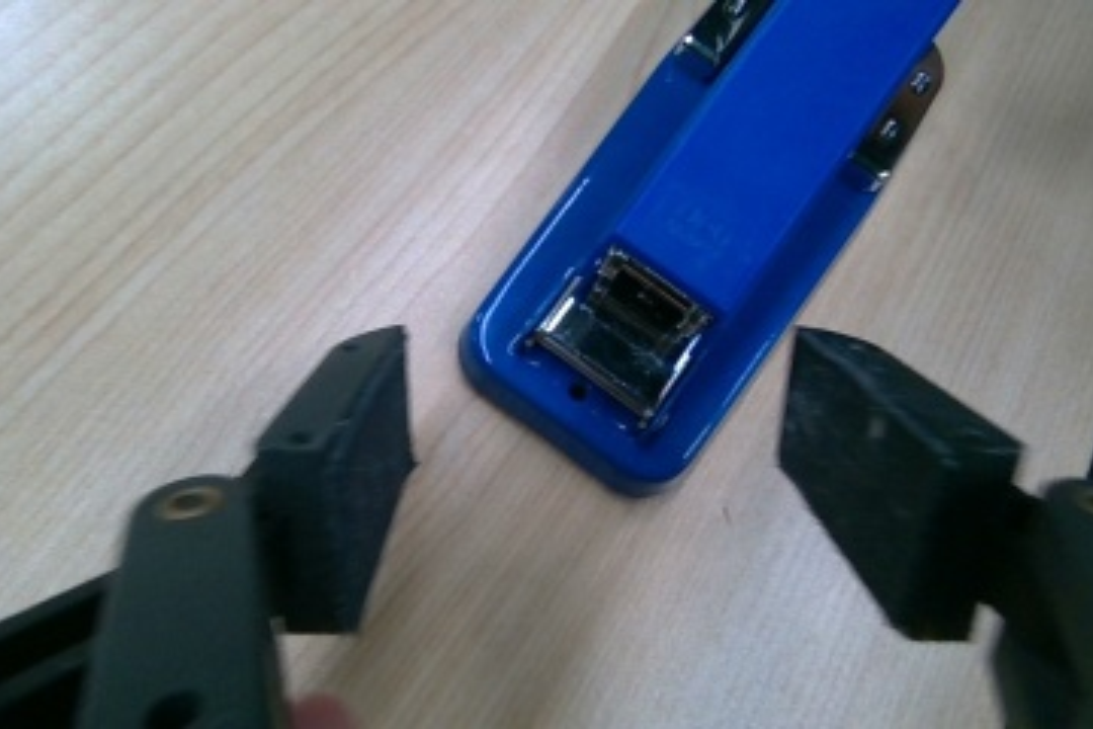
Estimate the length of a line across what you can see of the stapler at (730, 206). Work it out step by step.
Actual span ≈ 5.3 cm
Endpoints: (618, 126), (823, 272)
Span in the image = sqrt((823 - 618)^2 + (272 - 126)^2) = 252 px
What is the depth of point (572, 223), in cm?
13.4
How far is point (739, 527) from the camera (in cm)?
12.6
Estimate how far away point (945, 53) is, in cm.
17.6
